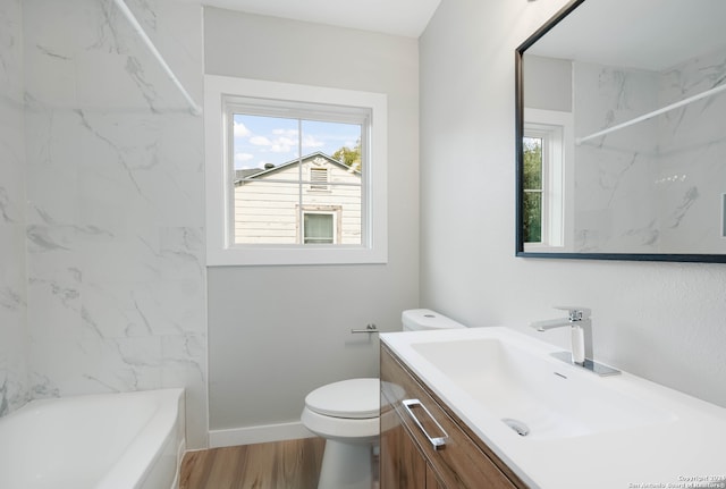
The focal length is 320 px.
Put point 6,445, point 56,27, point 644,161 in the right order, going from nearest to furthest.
1. point 644,161
2. point 6,445
3. point 56,27

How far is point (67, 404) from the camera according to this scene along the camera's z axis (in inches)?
61.4

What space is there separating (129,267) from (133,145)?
65 centimetres

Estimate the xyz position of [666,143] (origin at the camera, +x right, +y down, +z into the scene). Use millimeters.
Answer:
(659, -219, 691)

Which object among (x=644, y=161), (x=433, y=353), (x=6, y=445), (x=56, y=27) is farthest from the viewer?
(x=56, y=27)

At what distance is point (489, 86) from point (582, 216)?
71cm

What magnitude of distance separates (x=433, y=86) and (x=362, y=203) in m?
0.80

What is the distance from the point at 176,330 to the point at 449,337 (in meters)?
1.49

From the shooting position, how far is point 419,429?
0.82 m

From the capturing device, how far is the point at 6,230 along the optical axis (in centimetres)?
148

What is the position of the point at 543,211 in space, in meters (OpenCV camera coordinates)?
(0.60, -0.11, 1.05)

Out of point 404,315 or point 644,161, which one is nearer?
point 644,161

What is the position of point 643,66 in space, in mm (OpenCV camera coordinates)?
(661, -420, 750)

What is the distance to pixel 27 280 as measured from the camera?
5.27 feet

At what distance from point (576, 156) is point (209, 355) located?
194 cm

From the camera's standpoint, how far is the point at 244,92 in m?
1.80

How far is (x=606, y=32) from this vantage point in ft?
2.74

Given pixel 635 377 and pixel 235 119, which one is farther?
pixel 235 119

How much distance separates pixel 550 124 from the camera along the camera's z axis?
1026mm

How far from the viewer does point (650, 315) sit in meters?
0.73

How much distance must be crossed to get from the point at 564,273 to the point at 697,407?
1.40ft

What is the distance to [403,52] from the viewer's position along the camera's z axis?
2018 mm

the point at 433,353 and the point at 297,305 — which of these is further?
the point at 297,305
